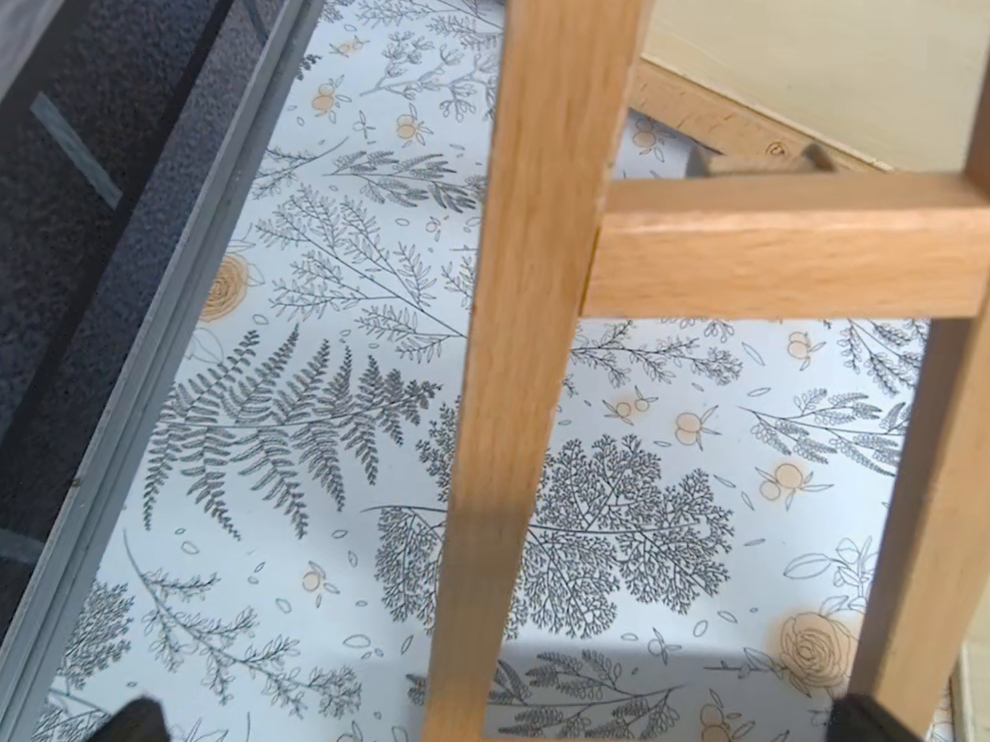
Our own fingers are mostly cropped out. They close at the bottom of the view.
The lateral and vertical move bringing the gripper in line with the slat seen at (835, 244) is 5.3 centimetres right and 5.4 centimetres up.
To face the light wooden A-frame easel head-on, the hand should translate 7.5 centimetres right and 5.3 centimetres up.
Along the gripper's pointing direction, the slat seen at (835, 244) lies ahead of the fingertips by 3.7 centimetres.
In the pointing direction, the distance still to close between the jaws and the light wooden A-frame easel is 3.6 centimetres.
